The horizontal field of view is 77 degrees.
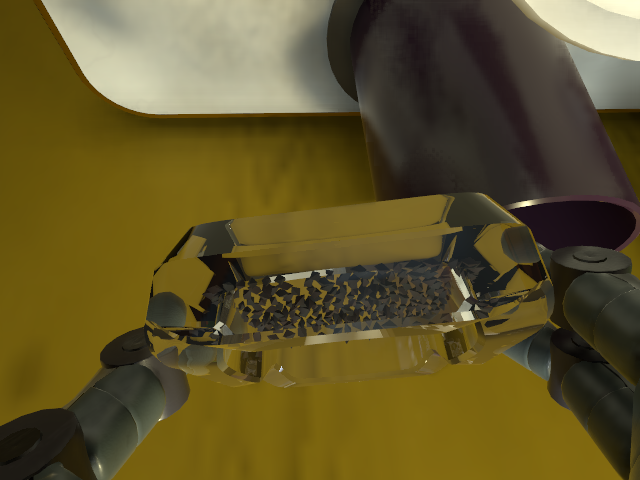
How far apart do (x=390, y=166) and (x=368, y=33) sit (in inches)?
3.16

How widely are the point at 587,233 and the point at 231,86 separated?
0.220 metres

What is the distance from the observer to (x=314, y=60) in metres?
0.250

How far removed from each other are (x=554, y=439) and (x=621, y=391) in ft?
0.534

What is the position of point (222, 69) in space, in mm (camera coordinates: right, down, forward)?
(-61, -106, 251)

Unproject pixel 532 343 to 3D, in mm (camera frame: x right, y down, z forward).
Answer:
(58, 28, 110)

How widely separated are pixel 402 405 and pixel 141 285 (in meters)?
0.164

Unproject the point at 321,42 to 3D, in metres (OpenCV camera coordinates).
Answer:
(0.001, -0.117, 0.239)

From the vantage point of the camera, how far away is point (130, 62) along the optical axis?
0.242m

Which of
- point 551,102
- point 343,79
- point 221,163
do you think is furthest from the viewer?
point 221,163

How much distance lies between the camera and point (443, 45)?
0.166 m

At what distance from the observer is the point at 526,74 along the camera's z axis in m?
0.151

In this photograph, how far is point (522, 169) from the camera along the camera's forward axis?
0.134 metres

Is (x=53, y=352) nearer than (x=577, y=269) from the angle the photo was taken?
No

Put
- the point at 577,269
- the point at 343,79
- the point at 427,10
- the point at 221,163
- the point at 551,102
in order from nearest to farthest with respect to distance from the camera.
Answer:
the point at 577,269 → the point at 551,102 → the point at 427,10 → the point at 343,79 → the point at 221,163

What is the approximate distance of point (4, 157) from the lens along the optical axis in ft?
0.900

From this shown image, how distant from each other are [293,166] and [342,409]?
0.161 metres

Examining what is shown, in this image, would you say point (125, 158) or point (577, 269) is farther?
point (125, 158)

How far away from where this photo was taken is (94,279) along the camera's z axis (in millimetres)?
240

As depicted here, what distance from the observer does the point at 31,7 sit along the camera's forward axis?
0.343m

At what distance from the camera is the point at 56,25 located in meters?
0.219

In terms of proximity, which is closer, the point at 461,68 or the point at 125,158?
the point at 461,68

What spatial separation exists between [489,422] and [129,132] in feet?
0.972
